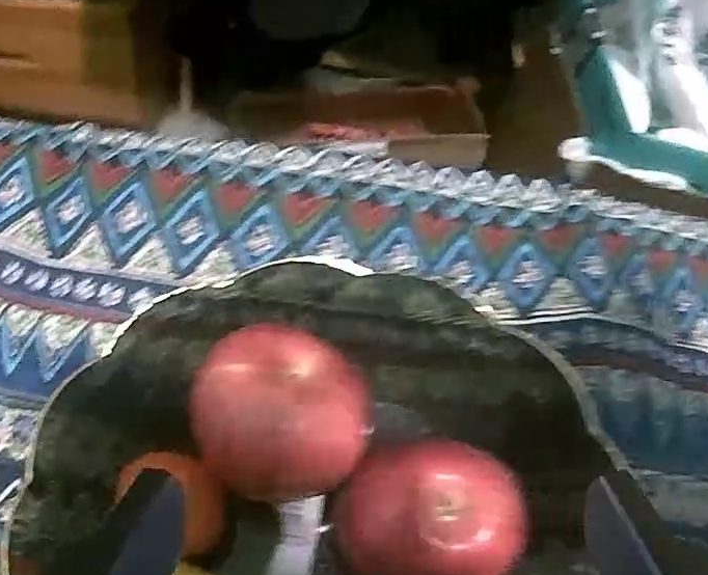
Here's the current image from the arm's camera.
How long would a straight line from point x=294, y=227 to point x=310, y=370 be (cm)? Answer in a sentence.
I'd say 11.0 cm.
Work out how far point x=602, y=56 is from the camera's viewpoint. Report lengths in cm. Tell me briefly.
About 48.5 cm.
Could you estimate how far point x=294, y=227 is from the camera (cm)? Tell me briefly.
33.0 cm, roughly.
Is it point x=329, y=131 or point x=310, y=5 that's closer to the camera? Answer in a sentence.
Point x=310, y=5 is in front.
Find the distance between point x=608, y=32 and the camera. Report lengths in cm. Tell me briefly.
Depth: 53.9 cm.
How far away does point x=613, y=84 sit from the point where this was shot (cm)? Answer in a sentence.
That's 46.8 cm.
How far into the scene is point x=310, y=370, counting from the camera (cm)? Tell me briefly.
24.0 cm.
